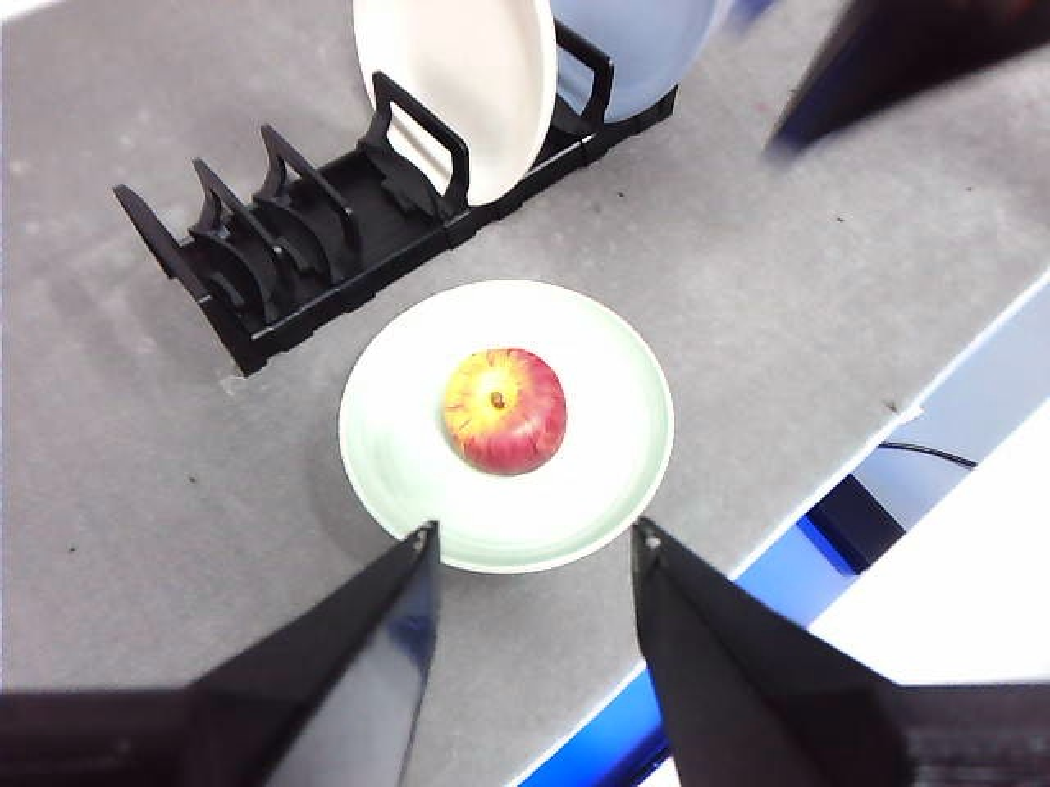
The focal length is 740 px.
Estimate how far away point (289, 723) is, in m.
0.070
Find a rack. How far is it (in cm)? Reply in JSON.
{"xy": [283, 263], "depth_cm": 45.5}
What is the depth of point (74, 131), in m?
0.604
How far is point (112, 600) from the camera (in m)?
0.418
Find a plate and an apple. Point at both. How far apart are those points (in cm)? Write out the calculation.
Plate: pixel (537, 520), depth ≈ 43.6 cm
Apple: pixel (504, 397), depth ≈ 41.3 cm
Difference in the image plane ≈ 7.5 cm
Depth difference = 43.6 - 41.3 = 2.3 cm
Distance = √(difference in the image plane² + depth difference²) = √(7.5² + 2.3²) = 7.8 cm
